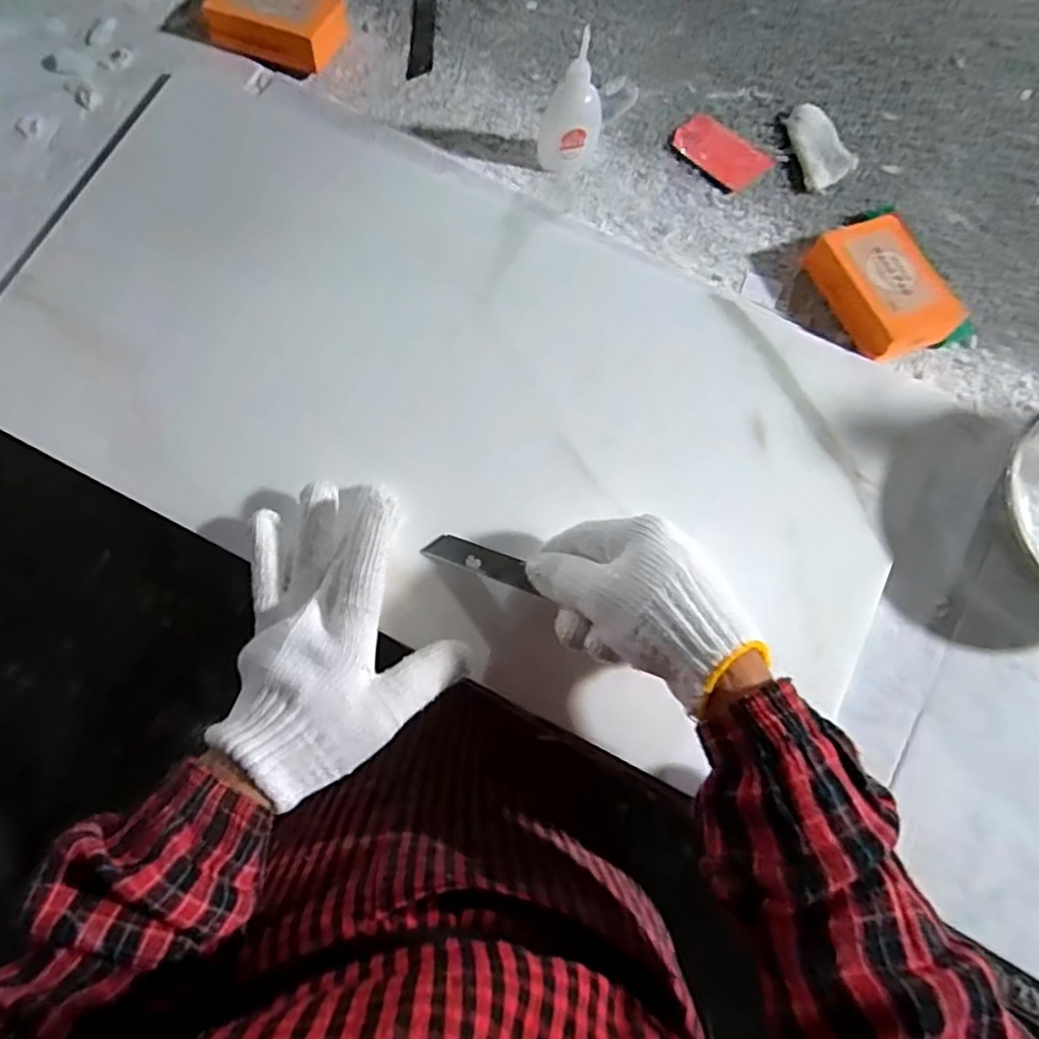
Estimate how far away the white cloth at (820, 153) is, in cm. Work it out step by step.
Endpoints: (791, 110), (838, 182)
True span ≈ 6.6 cm
Span in pixels = √((838 − 791)² + (182 − 110)²) = 86 px
Focal length ≈ 660 px
Distance from the camera = focal length × true span / span in pixels = 660 × 6.6 / 86 = 50.7 cm
